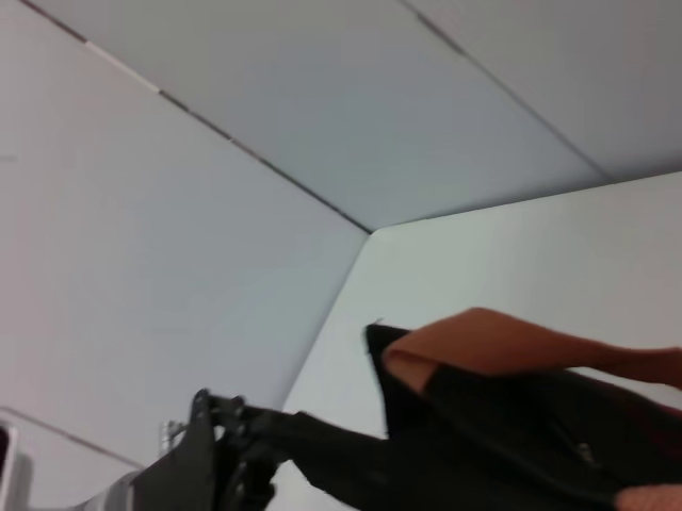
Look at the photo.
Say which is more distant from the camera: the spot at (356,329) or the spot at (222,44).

The spot at (356,329).

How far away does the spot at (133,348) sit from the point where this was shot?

76.9 cm.

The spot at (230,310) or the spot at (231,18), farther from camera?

The spot at (230,310).

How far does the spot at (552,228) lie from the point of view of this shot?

57.6 cm.

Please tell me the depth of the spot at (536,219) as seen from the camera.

60.3 cm.

